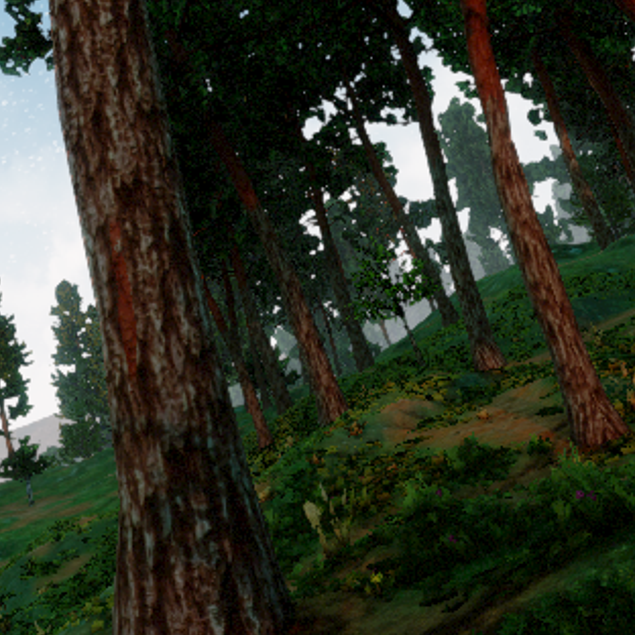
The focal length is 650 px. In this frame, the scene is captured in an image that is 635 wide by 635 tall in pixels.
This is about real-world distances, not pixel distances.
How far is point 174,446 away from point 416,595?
7.51 feet

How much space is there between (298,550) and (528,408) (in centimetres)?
666

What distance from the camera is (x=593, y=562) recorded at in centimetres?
437

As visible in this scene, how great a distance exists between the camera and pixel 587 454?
1084 cm

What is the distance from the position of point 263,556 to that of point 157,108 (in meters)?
4.36

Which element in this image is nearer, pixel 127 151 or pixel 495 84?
pixel 127 151

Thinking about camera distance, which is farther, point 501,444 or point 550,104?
point 550,104

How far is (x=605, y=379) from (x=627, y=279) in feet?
72.2

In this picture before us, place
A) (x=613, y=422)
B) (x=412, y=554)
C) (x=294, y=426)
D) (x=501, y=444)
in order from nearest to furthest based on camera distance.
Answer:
(x=412, y=554), (x=613, y=422), (x=501, y=444), (x=294, y=426)

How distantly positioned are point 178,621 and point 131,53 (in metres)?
5.18

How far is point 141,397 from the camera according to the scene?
223 inches

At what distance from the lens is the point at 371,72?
42.4m

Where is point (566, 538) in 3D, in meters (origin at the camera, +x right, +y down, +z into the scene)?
(1.74, 1.53, 4.98)

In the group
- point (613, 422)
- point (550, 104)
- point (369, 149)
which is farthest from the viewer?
point (550, 104)

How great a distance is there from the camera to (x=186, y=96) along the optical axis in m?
28.1

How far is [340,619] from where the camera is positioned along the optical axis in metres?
5.53

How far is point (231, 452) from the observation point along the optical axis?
19.1ft

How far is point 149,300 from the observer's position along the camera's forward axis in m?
5.82

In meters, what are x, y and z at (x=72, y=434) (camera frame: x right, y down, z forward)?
(-29.08, 13.47, 76.53)

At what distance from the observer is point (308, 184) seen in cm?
4180

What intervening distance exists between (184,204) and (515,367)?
62.9 ft

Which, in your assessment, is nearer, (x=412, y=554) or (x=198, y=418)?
(x=198, y=418)

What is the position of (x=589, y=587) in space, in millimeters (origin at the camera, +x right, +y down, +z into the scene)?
(1479, 1461, 3928)
